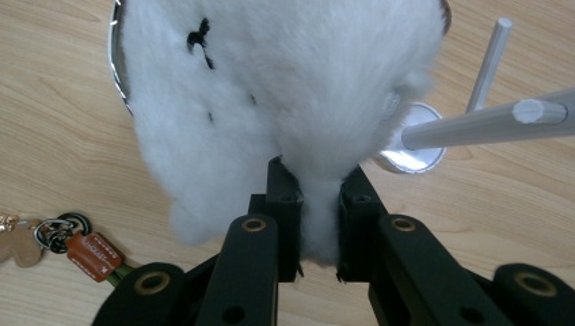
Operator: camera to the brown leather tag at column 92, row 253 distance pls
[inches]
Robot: The camera is 8.4 in from the brown leather tag at column 92, row 253.
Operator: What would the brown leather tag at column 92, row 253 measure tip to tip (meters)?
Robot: About 0.039 m.
